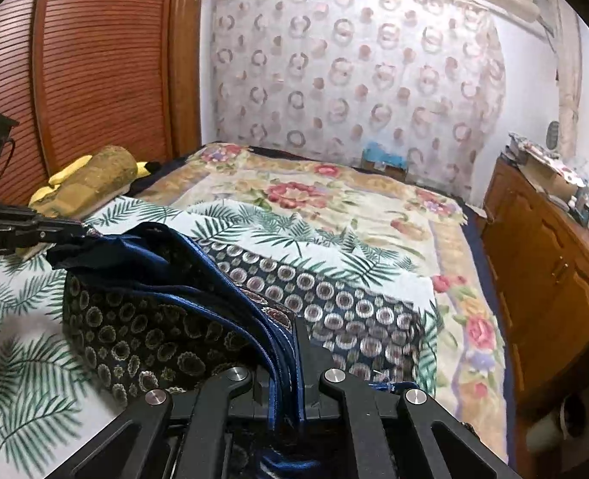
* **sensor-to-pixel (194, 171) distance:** 1.149 meters
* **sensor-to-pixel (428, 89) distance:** 1.447 meters
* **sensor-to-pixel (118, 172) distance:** 0.405 meters
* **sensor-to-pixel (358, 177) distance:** 1.251 meters
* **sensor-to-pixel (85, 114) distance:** 0.708 meters
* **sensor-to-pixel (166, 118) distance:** 1.161 meters
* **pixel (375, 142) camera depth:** 1.804 meters
